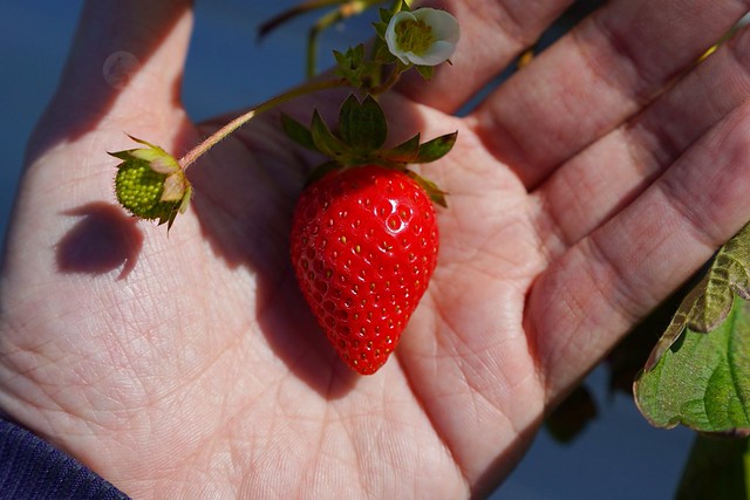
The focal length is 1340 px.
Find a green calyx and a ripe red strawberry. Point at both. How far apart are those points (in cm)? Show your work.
Green calyx: at (366, 142), depth ~ 28.0 cm
Ripe red strawberry: at (363, 257), depth ~ 27.7 cm
Gap in the image plane ~ 2.4 cm
Depth gap = 28.0 - 27.7 = 0.3 cm
Distance = sqrt(gap in the image plane**2 + depth gap**2) = sqrt(2.4**2 + 0.3**2) = 2.4 cm
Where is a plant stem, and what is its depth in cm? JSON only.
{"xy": [252, 115], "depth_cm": 27.0}
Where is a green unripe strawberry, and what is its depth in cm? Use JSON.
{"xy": [151, 184], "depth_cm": 26.3}
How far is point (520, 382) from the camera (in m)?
0.298
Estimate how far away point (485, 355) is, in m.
0.299
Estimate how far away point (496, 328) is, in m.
0.300
